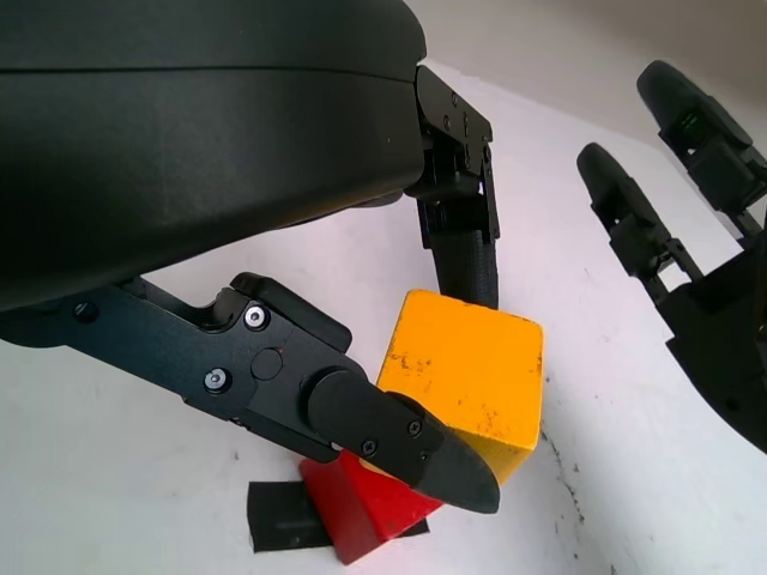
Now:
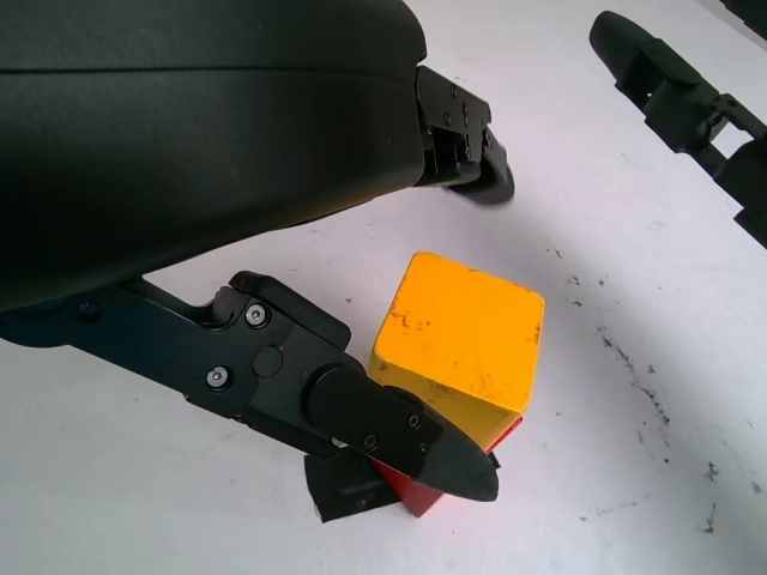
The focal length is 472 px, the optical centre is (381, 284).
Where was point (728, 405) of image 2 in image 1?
[636, 516]
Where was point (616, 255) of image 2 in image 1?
[564, 358]
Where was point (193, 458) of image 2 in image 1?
[142, 463]
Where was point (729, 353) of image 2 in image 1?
[644, 469]
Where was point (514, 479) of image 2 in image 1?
[441, 546]
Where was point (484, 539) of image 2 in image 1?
out of view
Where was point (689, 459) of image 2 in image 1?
[595, 559]
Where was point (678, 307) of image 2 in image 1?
[609, 417]
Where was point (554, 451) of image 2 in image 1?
[479, 526]
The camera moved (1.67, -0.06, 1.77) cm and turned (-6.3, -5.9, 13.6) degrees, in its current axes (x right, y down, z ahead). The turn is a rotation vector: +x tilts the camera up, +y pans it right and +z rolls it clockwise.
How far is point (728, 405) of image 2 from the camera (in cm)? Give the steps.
Match in image 1: (636, 516)
Lens distortion: small
Corrected for the turn = (636, 516) rotated by (6.3, 5.9, -13.6) degrees = (734, 396)
Parallax in y = 396 - 405 = -9 px, too small to triangulate
Depth by eye: about 26.1 cm
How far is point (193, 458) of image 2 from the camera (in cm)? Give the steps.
Match in image 1: (142, 463)
Lens distortion: small
Corrected for the turn = (142, 463) rotated by (6.3, 5.9, -13.6) degrees = (246, 441)
Parallax in x = 246 - 193 = 53 px
Pixels from centre = 246 - 381 = -135 px
Depth = (focal length * move right - pixels from centre * move ahead) / parallax = (472 * 1.67 - (-135) * 1.77) / 53 = (788.24 - (-238.95)) / 53 = 1027.19 / 53 = 19.4 cm
